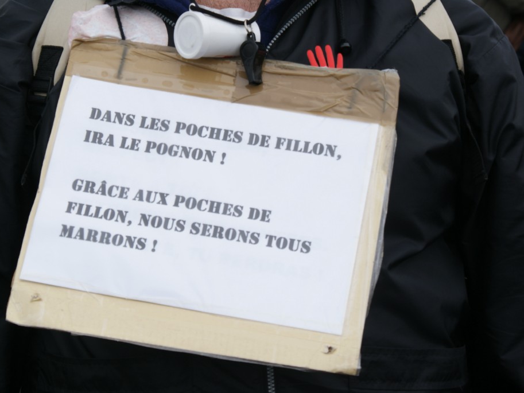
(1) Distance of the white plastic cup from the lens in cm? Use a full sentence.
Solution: The camera is separated from the white plastic cup by 94.3cm.
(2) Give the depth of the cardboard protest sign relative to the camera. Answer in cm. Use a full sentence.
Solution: From where the picture was taken, the cardboard protest sign is about 94.7cm away.
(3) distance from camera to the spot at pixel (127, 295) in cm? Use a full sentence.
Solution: The z-distance from the camera to the spot at pixel (127, 295) is 94.5cm.
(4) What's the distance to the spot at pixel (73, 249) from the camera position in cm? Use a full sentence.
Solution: The spot at pixel (73, 249) has a depth from the camera of 95.5cm.
